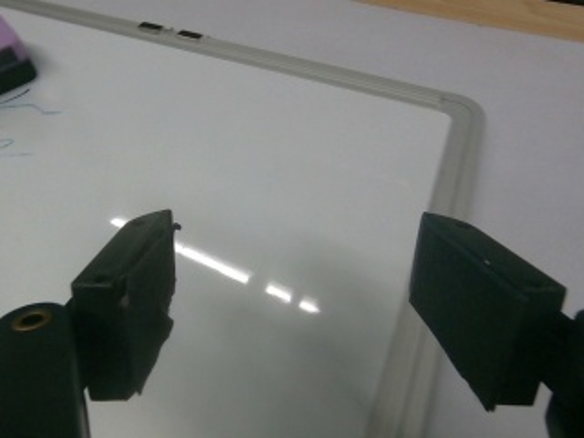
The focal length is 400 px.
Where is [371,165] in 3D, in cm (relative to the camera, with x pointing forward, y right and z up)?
(21.6, 4.2, 2.9)

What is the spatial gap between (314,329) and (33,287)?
12.8cm

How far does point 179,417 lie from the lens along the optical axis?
0.14 m

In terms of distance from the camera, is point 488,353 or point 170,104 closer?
point 488,353

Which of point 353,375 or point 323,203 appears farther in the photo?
point 323,203

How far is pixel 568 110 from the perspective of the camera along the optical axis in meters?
0.26

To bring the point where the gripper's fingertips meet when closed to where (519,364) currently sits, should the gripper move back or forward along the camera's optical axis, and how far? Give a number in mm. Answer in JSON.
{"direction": "back", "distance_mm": 42}

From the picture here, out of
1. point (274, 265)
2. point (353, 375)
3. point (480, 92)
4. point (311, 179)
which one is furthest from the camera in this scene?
point (480, 92)

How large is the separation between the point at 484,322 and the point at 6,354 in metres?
0.08

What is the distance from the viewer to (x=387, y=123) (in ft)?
0.77

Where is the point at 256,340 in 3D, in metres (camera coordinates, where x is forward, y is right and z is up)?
(0.162, -0.015, -0.050)

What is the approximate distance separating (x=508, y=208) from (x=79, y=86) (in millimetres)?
265

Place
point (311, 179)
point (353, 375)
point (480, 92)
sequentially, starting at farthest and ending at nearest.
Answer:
point (480, 92) → point (311, 179) → point (353, 375)

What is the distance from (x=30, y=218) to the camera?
0.19 meters

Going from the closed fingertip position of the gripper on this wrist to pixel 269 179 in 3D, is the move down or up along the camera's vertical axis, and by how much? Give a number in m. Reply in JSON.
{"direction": "up", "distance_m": 0.027}

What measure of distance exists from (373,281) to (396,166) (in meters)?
0.07

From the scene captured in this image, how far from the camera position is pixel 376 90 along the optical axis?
24.9cm

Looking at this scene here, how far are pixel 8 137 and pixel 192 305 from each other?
0.531 feet

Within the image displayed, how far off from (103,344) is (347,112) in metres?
0.20

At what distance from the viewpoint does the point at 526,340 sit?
7.0 centimetres

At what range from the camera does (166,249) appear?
84 millimetres

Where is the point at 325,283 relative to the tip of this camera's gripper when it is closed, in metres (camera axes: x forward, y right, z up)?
(0.065, 0.016, -0.022)

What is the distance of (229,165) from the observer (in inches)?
8.40

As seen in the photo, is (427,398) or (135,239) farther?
(427,398)

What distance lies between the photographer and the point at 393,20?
1.033ft

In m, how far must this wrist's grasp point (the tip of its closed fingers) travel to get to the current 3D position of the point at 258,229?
0.08

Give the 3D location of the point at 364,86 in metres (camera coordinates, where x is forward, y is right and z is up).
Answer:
(0.251, 0.044, 0.082)
